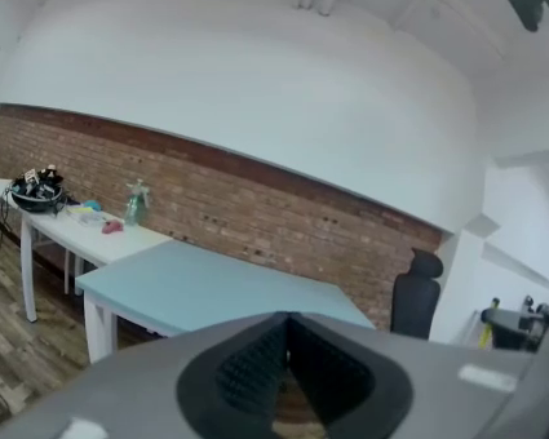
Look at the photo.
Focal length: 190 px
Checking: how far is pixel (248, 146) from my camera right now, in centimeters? 111.4
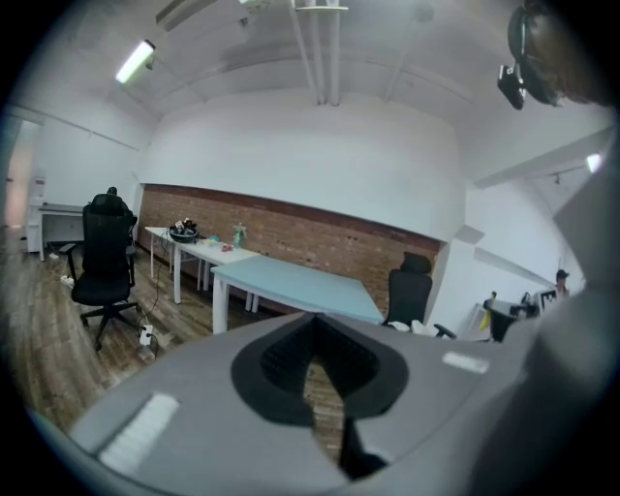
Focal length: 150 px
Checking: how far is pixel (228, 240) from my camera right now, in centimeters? 175.0
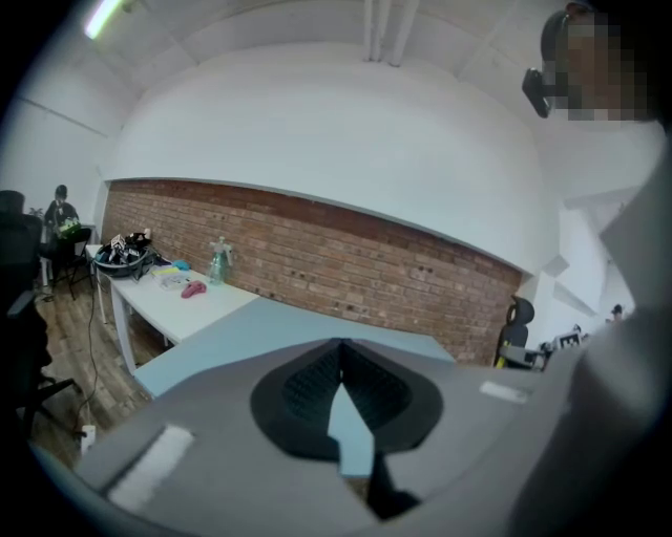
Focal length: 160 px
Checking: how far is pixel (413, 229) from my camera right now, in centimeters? 92.5
